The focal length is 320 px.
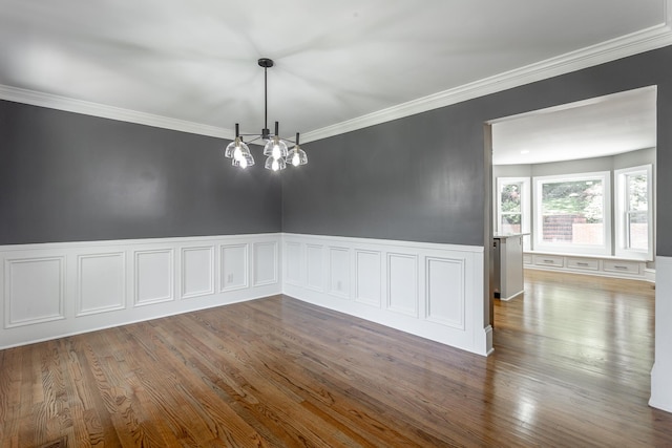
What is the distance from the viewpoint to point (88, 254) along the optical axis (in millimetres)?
3689

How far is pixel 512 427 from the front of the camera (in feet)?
6.58

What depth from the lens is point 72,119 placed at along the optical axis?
356 cm

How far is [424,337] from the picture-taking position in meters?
3.47

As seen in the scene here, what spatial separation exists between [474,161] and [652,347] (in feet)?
8.32

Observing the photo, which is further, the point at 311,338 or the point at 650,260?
the point at 650,260

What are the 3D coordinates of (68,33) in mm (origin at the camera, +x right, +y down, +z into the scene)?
(-1830, -1309, 2217)

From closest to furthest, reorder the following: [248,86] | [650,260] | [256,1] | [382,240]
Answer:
1. [256,1]
2. [248,86]
3. [382,240]
4. [650,260]

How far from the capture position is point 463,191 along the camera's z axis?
3.21 m

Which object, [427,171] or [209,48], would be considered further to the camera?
[427,171]

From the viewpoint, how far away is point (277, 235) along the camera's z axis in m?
5.41

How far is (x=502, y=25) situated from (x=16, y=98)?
4443mm

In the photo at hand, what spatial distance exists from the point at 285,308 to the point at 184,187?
85.5 inches

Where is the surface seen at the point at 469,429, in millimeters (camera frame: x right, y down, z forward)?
(823, 1265, 1990)

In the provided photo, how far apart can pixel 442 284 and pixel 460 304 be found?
26 cm

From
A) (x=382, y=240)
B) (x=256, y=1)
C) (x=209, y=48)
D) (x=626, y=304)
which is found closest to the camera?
(x=256, y=1)

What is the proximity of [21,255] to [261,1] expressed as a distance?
352cm

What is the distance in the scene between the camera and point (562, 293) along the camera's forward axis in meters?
5.34

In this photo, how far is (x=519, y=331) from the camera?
3.65m

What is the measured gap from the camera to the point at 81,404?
228 cm

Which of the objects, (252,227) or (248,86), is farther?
(252,227)

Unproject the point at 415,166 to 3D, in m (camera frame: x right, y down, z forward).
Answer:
(0.88, -0.64, 3.60)

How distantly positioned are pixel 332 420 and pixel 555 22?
2.96 meters
